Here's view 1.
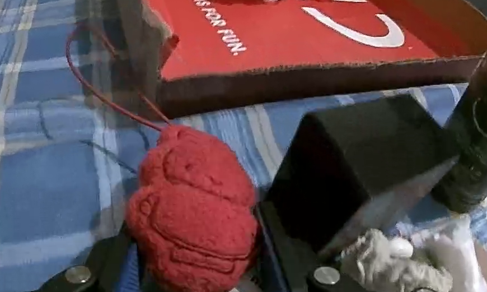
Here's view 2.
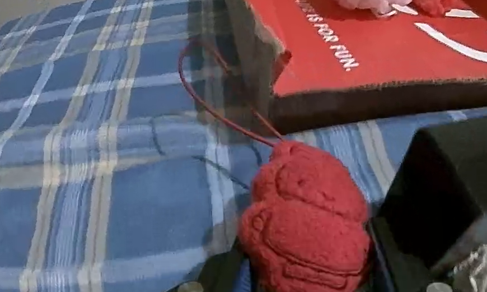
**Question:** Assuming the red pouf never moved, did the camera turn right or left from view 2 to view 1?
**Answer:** Right

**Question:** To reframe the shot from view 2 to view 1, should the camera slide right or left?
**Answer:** Right

